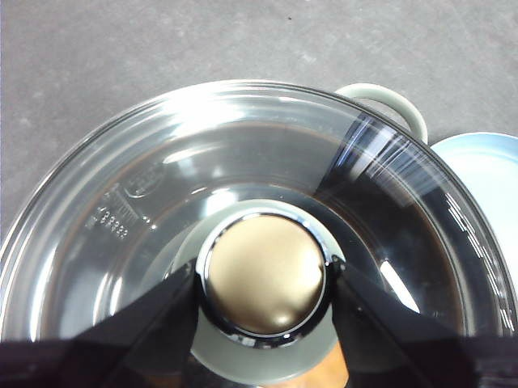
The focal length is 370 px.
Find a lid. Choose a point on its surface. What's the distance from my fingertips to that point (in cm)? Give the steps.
Where the fingertips would meet: pixel (264, 268), depth ≈ 13.3 cm
Lid: pixel (135, 198), depth ≈ 20.8 cm
Forward = object depth - fingertip depth = 20.8 - 13.3 = 7.5 cm
Right of the fingertips ≈ -7.3 cm
Down from the fingertips ≈ -2.5 cm
Straight-line distance = sqrt(forward^2 + right^2 + down^2) = sqrt(7.5^2 + (-7.3)^2 + (-2.5)^2) = 10.8 cm
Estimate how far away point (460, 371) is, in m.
0.07
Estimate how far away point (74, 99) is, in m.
0.37
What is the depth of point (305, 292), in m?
0.12
